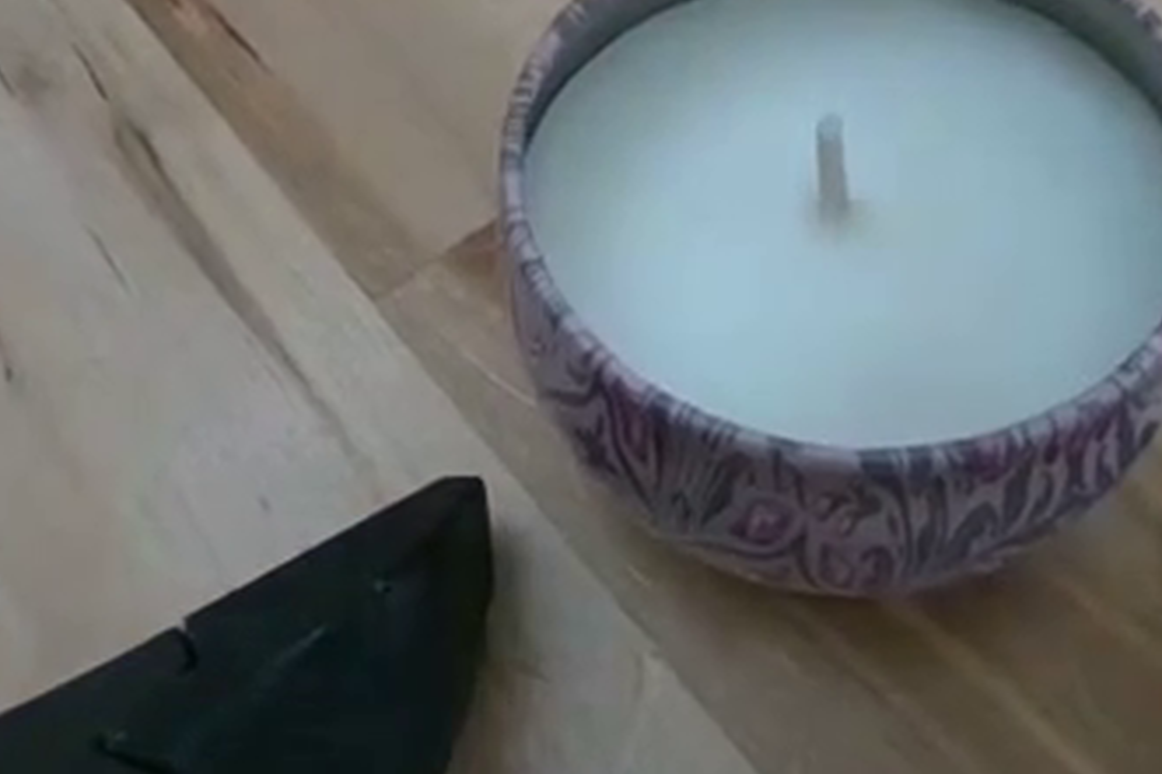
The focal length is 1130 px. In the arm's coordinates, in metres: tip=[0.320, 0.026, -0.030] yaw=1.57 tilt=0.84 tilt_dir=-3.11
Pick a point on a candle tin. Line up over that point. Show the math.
Candle tin: at (859, 239)
Going straight down, the gripper lands at: (859, 519)
Error right in the image ≈ -0.001 m
Error up in the image ≈ 0.013 m
Image right, in the arm's axes = (cos(yaw), sin(yaw)) = (cos(1.57), sin(1.57)) = (0.001, 1.000)
Image up, in the arm's axes = (-sin(yaw), cos(yaw)) = (-1.000, 0.001)
Move = error right × image right + error up × image up = -0.001 × (0.001, 1.000) + 0.013 × (-1.000, 0.001) = (-0.013, -0.001) m
Target = tip + move = (0.320, 0.026) + (-0.013, -0.001) = (0.307, 0.025) m
Length of the move = √((-0.013)² + (-0.001)²) = 0.013 m
Lined up already (within 0.02 m)? 0.013 < 0.02, so yes
